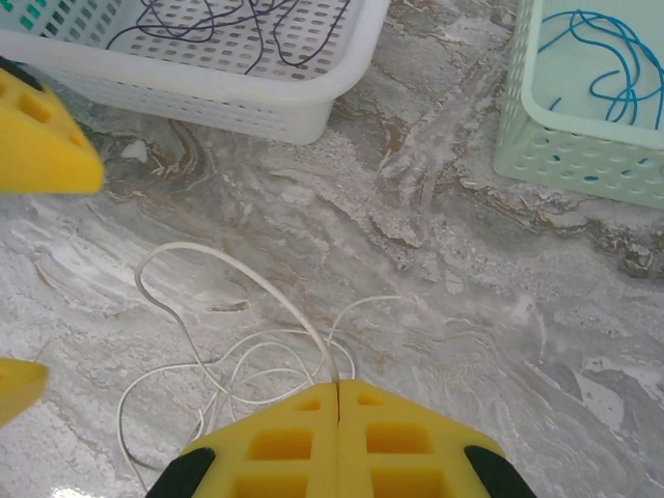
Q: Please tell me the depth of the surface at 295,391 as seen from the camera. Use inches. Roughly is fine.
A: It's roughly 10 in from the lens.
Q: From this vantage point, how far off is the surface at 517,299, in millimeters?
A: It's about 263 mm away.
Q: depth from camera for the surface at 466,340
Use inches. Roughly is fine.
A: Looks like 10 in.
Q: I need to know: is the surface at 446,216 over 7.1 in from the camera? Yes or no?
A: yes
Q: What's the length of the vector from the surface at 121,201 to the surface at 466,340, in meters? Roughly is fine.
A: ~0.26 m
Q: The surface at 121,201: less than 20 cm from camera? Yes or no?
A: no
